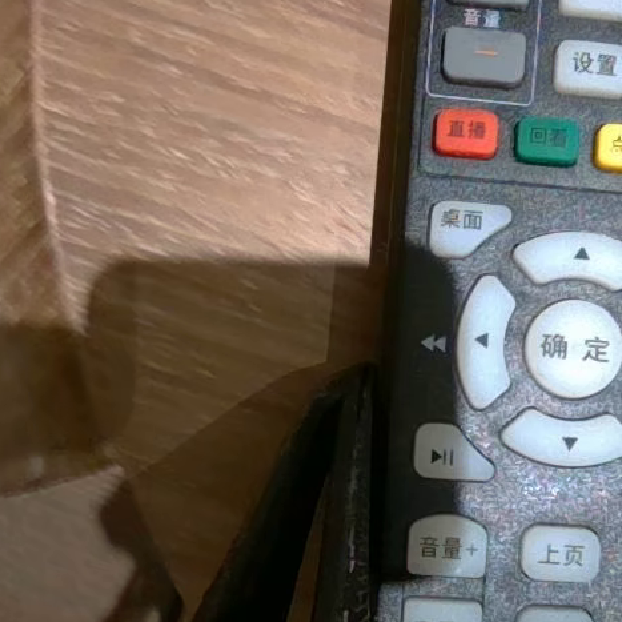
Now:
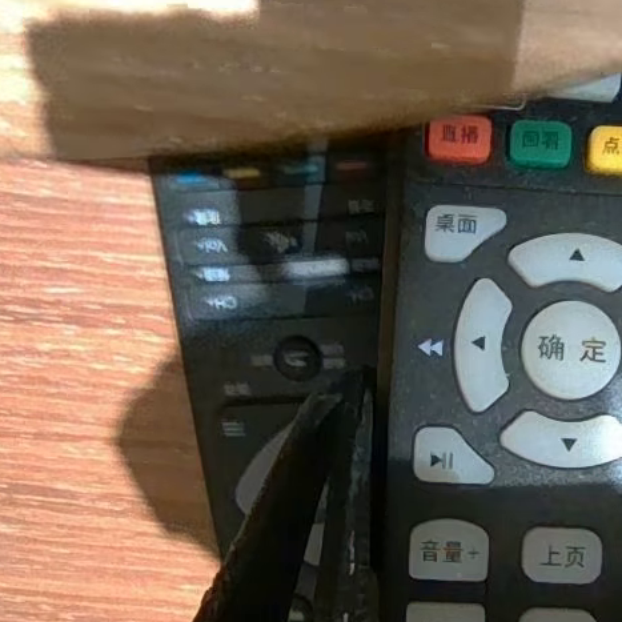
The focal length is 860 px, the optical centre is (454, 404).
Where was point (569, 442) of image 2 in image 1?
moved
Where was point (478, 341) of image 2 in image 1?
moved
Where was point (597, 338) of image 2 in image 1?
moved
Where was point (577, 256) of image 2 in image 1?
moved
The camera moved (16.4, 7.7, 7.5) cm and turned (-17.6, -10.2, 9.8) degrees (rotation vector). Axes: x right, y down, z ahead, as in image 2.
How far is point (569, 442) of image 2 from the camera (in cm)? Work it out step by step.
Same point in image 1: it moved, so can't triangulate
Depth ~ 9.2 cm
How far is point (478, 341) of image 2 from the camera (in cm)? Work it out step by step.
Same point in image 1: it moved, so can't triangulate
Depth ~ 9.2 cm
